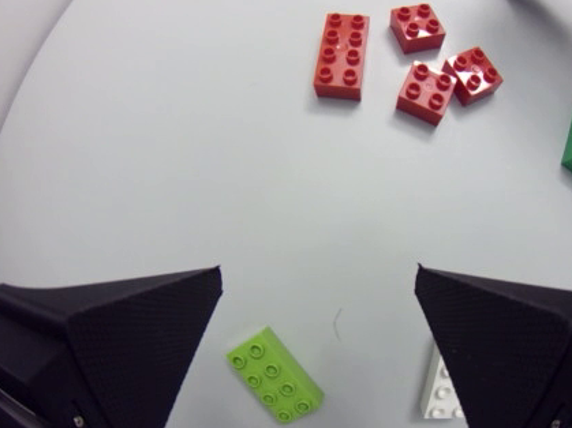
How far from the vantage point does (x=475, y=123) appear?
176mm

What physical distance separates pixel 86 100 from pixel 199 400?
30.9 centimetres

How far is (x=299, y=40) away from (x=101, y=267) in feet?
0.84

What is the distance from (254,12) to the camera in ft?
0.74

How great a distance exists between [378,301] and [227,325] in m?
0.10

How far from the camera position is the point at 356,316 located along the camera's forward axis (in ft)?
0.61

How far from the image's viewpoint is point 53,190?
0.884ft

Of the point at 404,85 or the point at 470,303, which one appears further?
the point at 404,85

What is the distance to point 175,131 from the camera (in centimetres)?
23.1

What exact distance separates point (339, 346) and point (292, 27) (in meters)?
0.24

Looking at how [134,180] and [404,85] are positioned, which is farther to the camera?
[134,180]

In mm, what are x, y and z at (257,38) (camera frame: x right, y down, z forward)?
(-26, -141, 222)

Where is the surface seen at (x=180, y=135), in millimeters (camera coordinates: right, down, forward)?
(-84, -60, 230)

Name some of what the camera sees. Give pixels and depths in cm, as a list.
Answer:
- lime brick (273, 374): 17.6 cm
- counter (168, 176): 22.9 cm

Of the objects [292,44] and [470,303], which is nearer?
[470,303]

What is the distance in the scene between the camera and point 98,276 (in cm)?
24.2

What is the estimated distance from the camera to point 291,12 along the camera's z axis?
21.7 cm

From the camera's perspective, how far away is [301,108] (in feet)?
0.68
